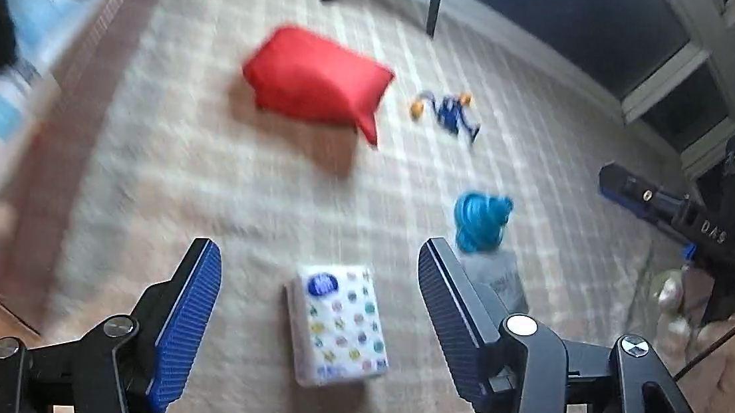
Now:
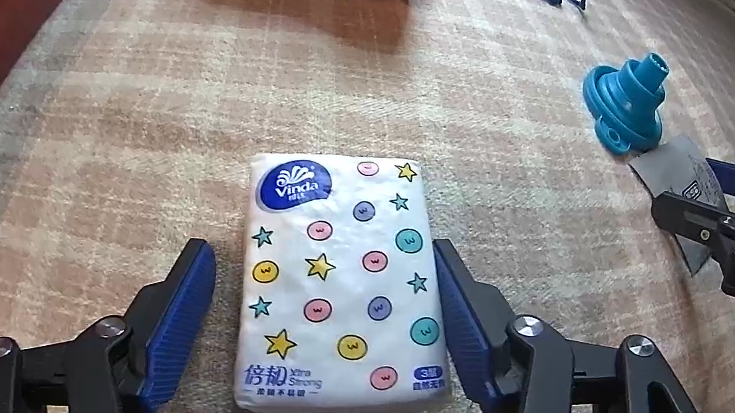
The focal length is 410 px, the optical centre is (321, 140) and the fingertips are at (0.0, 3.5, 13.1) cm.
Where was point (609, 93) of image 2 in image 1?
[470, 214]
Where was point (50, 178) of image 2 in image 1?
[151, 250]
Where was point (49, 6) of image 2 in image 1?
[110, 90]
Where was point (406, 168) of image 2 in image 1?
[366, 270]
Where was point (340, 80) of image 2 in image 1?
[315, 196]
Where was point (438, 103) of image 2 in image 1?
[367, 215]
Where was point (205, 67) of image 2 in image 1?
[238, 177]
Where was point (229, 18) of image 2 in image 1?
[248, 136]
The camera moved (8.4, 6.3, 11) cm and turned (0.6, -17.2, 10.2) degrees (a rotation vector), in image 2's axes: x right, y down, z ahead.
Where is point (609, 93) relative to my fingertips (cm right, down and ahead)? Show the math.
In image 1: (470, 214)
Lens distortion: too large to triangulate
Depth by eye: about 18.8 cm
Right of the camera: about 16.2 cm
Down from the camera: about -2.7 cm
From the fingertips = (right, down, depth) - fingertips = (16.2, -2.7, 18.8) - (0.0, 3.5, 13.1) = (16.2, -6.2, 5.7) cm
Between the fingers? no
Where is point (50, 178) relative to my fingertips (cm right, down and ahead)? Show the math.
In image 1: (151, 250)
Lens distortion: too large to triangulate
Depth by eye: about 13.0 cm
Right of the camera: about -10.2 cm
Down from the camera: about 1.4 cm
From the fingertips = (right, down, depth) - fingertips = (-10.2, 1.4, 13.0) - (0.0, 3.5, 13.1) = (-10.2, -2.1, -0.1) cm
Between the fingers? no
